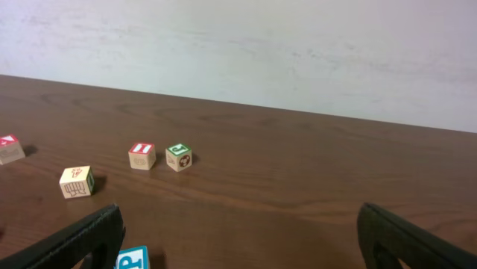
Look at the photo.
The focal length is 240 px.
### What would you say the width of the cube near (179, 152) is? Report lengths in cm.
4.1 cm

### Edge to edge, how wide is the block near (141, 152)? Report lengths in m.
0.038 m

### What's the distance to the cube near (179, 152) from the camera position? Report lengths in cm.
37.3 cm

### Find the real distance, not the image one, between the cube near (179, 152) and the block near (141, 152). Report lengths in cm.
5.6 cm

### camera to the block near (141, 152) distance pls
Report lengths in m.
0.365 m

